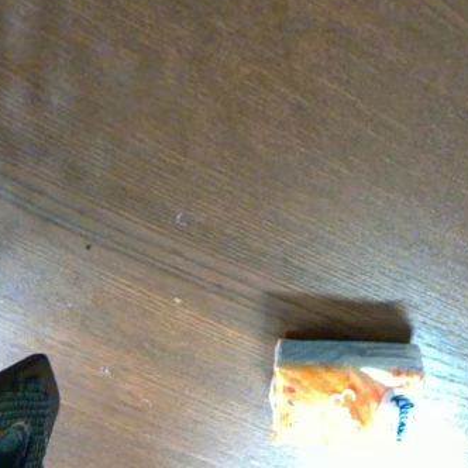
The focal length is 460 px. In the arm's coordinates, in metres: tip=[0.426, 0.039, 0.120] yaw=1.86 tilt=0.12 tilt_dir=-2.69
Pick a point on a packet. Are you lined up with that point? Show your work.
Packet: at (347, 384)
Spot straight below the gripper: (287, 196)
Gap right in the image ≈ 0.031 m
Gap up in the image ≈ -0.085 m
Image right, in the arm's axes = (cos(yaw), sin(yaw)) = (cos(1.86), sin(1.86)) = (-0.285, 0.958)
Image up, in the arm's axes = (-sin(yaw), cos(yaw)) = (-0.958, -0.285)
Move = gap right · image right + gap up · image up = 0.031 · (-0.285, 0.958) + (-0.085) · (-0.958, -0.285) = (0.073, 0.054) m
Goal = tip + move = (0.426, 0.039) + (0.073, 0.054) = (0.499, 0.093) m
Length of the move = √(0.073² + 0.054²) = 0.091 m
Lined up (within 0.02 m)? 0.091 ≥ 0.02, so no
